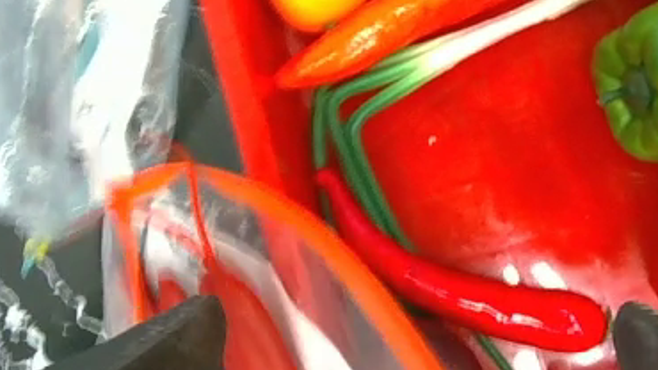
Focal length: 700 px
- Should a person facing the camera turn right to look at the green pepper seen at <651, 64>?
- No
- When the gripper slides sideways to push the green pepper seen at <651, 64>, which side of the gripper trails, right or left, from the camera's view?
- Left
